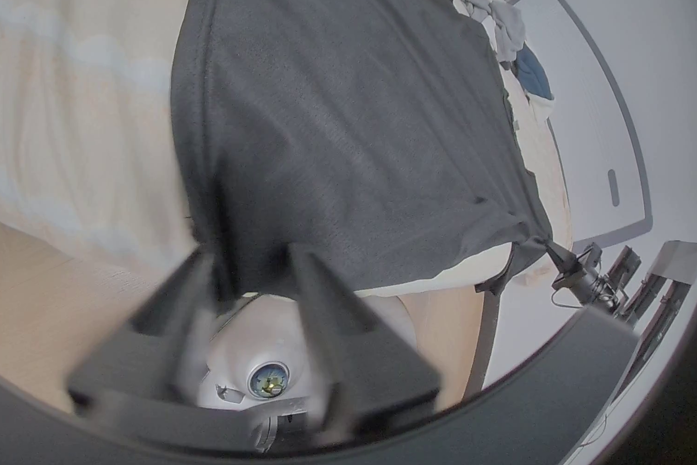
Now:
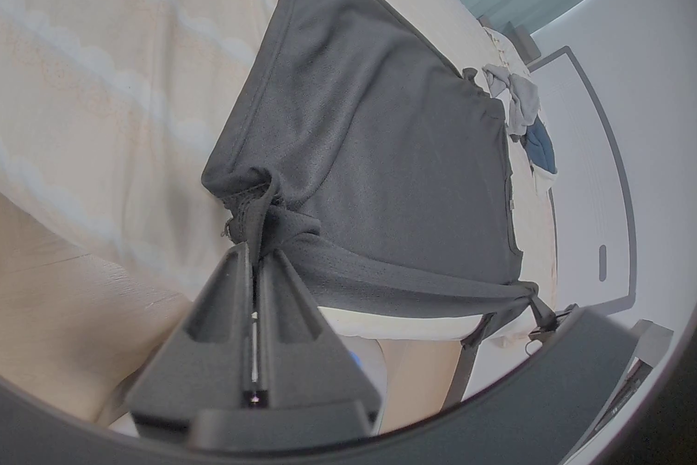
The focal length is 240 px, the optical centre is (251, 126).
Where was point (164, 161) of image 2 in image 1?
[59, 87]
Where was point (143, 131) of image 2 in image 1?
[36, 59]
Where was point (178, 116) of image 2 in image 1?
[78, 35]
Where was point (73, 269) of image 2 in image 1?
[66, 275]
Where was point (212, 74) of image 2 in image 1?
out of view
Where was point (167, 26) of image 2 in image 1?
out of view
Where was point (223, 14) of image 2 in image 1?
out of view
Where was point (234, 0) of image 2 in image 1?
out of view
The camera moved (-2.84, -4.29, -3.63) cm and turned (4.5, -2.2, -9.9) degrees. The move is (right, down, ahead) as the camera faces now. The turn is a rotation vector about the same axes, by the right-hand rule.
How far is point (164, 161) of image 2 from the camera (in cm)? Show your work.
Match in image 1: (59, 87)
Lens distortion: too large to triangulate
Depth ≈ 12.7 cm
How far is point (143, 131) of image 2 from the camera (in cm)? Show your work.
Match in image 1: (36, 59)
Lens distortion: too large to triangulate
Depth ≈ 12.7 cm
